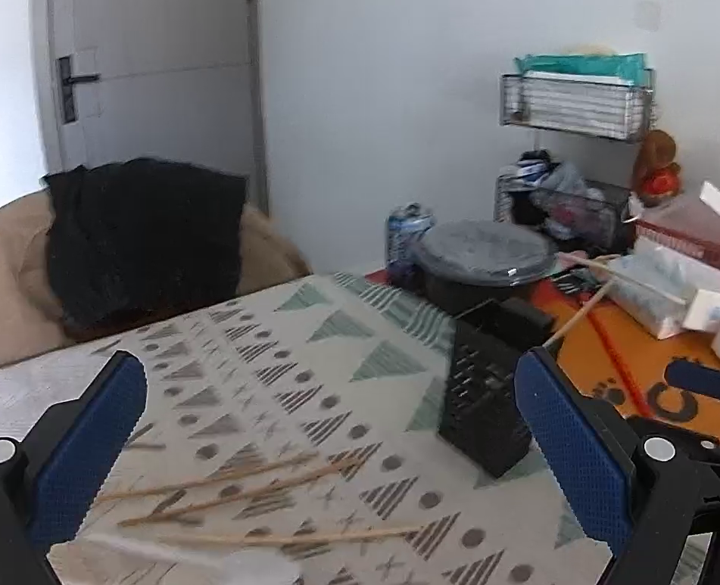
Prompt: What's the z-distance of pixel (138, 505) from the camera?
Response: The depth is 30.6 cm.

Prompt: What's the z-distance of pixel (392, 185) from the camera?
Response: The depth is 132.0 cm.

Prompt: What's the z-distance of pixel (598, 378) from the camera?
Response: The depth is 46.3 cm.

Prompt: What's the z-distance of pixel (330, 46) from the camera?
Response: The depth is 131.9 cm.

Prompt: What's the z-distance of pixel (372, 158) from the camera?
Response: The depth is 134.6 cm.

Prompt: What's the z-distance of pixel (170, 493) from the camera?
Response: The depth is 32.2 cm.

